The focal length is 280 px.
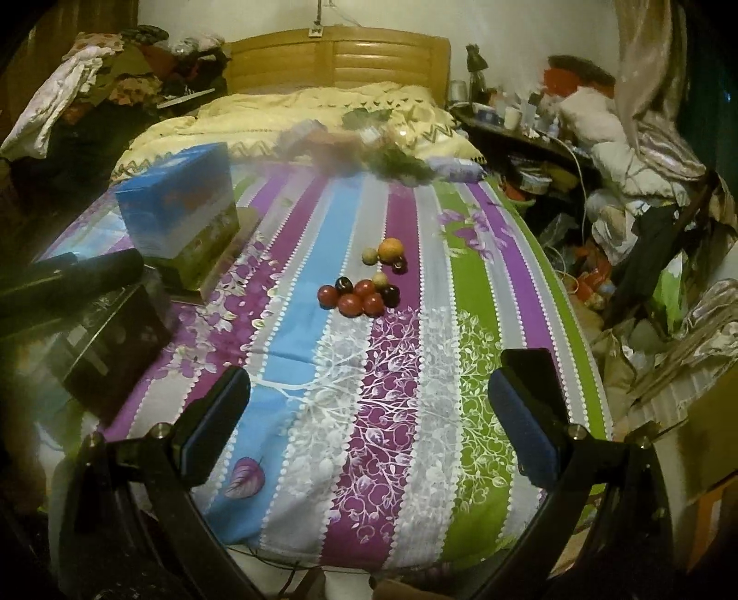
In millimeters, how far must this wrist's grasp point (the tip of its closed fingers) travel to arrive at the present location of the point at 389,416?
166

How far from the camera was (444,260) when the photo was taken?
17.51 inches

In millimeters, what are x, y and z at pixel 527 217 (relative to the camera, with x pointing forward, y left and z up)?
(1197, -806, 378)

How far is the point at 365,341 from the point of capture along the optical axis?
1.101ft

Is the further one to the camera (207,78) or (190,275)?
(207,78)

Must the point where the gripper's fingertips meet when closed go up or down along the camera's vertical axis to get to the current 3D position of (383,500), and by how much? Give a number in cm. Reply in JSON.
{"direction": "down", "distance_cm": 15.0}

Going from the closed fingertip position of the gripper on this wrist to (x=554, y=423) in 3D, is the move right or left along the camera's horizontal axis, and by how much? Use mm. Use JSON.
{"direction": "right", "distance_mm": 58}

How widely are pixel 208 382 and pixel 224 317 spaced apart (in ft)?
0.315

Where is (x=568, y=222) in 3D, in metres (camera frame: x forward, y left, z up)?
(1.125, -1.033, 0.358)

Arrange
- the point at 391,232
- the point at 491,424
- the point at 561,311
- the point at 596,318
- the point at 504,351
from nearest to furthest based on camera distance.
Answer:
the point at 491,424 < the point at 504,351 < the point at 561,311 < the point at 391,232 < the point at 596,318

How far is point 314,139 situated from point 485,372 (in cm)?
64.4

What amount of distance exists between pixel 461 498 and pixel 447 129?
3.036 ft

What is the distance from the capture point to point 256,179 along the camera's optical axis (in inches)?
26.40

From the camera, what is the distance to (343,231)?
0.502 m

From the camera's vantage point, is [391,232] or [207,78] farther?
[207,78]

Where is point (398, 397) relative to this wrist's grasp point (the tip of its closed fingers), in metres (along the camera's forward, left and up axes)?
(0.156, -0.035, -0.074)

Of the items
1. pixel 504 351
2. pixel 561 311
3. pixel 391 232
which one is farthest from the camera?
pixel 391 232

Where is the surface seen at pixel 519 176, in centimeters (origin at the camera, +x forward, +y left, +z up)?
(107.7, -71.1, 53.8)

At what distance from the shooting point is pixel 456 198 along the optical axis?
600 millimetres

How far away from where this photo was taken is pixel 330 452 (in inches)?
9.25

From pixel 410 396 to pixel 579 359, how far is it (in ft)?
0.836

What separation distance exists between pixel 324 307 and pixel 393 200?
1.083ft

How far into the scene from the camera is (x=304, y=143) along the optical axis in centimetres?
72.4

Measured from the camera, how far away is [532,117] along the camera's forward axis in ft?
3.241

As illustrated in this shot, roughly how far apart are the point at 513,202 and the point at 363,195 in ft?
2.904

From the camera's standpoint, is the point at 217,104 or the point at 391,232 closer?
the point at 391,232

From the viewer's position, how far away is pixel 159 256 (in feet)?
0.974
